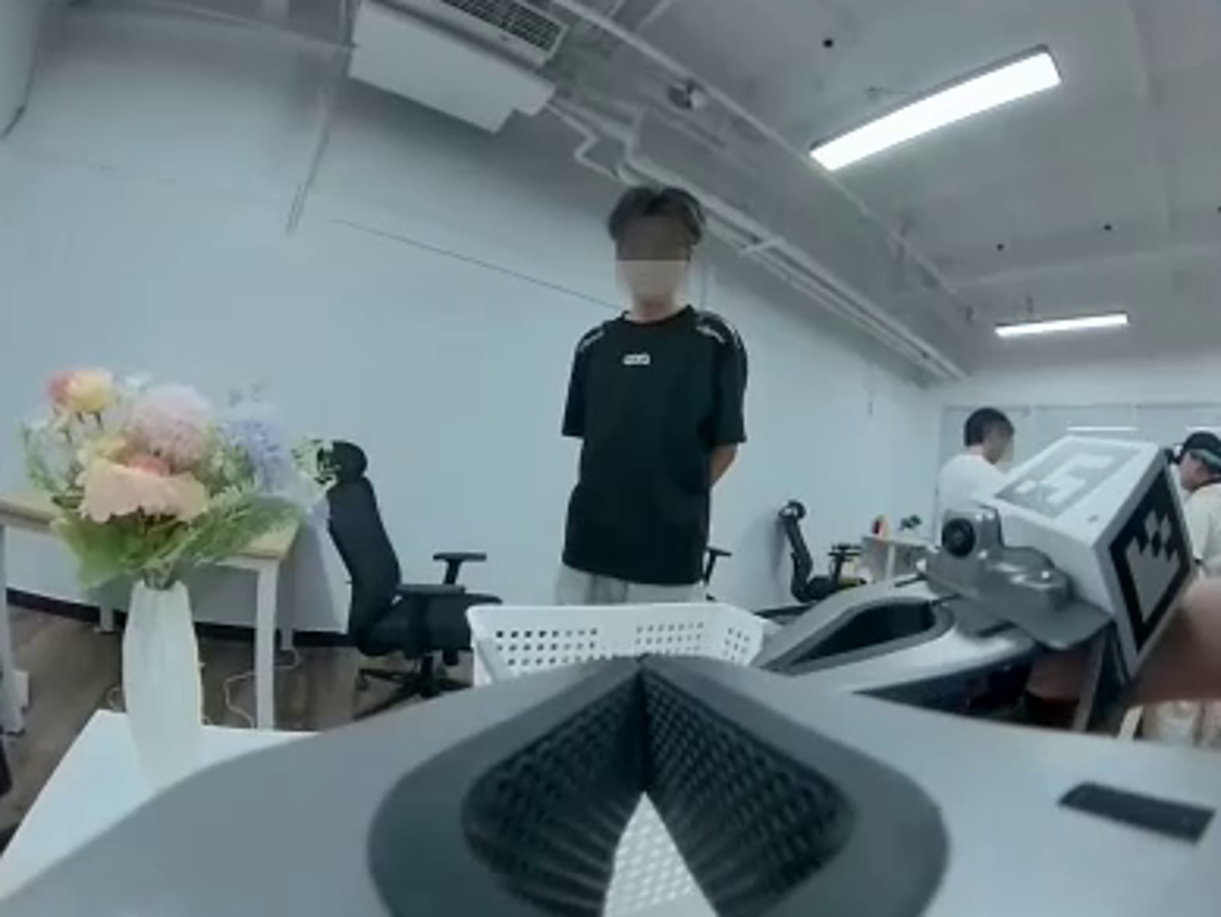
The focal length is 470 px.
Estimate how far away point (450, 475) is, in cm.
246.1
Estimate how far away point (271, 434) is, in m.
0.338
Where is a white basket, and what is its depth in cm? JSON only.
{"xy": [519, 642], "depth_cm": 48.0}
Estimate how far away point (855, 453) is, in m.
4.549
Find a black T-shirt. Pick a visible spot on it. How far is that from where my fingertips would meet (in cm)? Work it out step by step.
Where the fingertips would meet: at (671, 641), depth: about 11.0 cm
Black T-shirt: at (657, 397), depth: about 110.6 cm
Ahead = object depth - fingertip depth = 110.6 - 11.0 = 99.6 cm
Right of the fingertips: about 3.5 cm
Down from the fingertips: about -11.6 cm
Distance = sqrt(ahead^2 + right^2 + down^2) = sqrt(99.6^2 + 3.5^2 + (-11.6)^2) = 100.3 cm
